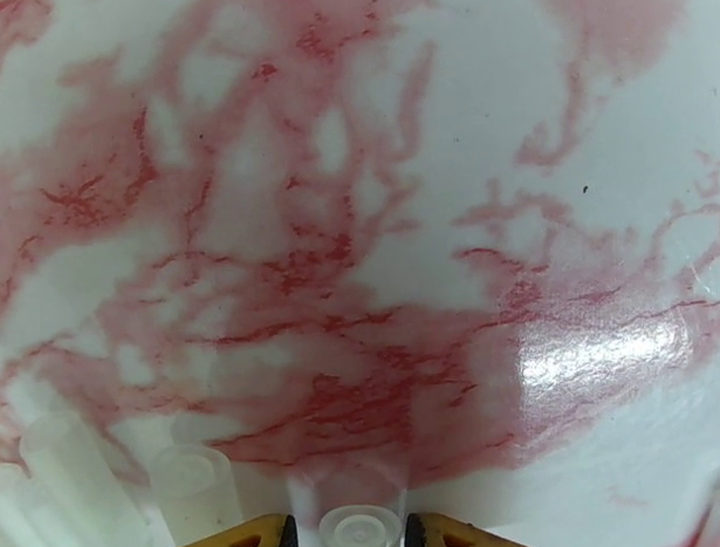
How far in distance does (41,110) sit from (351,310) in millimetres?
59

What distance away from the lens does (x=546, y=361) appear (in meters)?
0.07

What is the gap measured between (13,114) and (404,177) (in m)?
0.06

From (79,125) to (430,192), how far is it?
5.3cm

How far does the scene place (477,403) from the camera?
0.257 feet

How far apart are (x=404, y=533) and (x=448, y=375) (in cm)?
3.9

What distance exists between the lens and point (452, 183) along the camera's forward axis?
6.5cm

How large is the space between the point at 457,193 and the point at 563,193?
0.051ft

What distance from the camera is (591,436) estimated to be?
0.08m

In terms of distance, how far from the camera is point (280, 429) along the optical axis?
3.22 inches

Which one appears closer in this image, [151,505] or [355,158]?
[355,158]

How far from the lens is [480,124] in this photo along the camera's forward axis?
0.203 ft

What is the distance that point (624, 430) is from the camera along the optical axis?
0.263 ft

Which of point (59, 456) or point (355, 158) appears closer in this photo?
point (355, 158)

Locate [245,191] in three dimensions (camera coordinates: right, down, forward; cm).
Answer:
(-1.6, -1.1, 6.6)

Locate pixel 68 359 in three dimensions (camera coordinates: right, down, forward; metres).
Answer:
(-0.054, 0.015, 0.079)

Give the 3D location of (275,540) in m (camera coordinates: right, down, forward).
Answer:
(-0.014, 0.045, 0.075)

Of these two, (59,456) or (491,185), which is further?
(59,456)

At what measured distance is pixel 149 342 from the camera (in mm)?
76

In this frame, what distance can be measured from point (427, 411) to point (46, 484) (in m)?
0.09

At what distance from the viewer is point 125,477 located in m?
0.09
